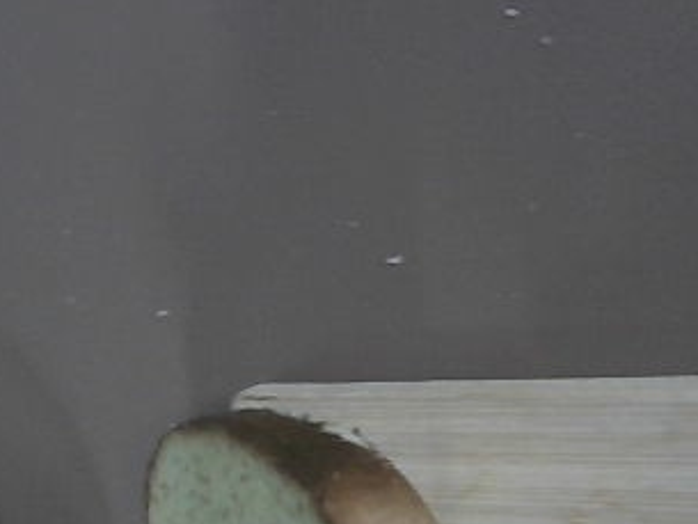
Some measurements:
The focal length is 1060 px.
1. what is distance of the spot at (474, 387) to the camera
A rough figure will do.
10 in
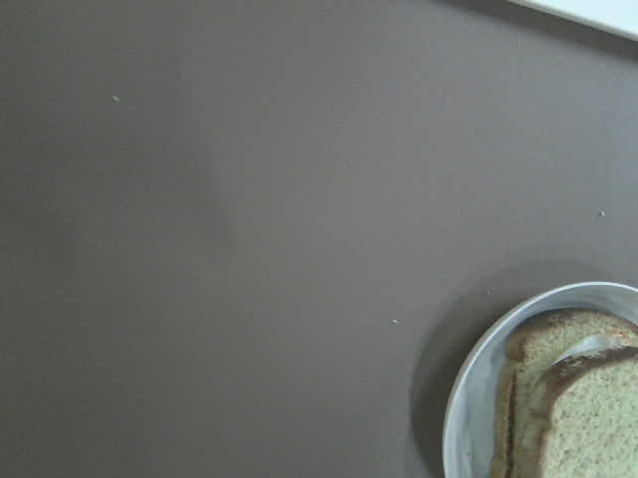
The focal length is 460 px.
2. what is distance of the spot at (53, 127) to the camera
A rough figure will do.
10 in
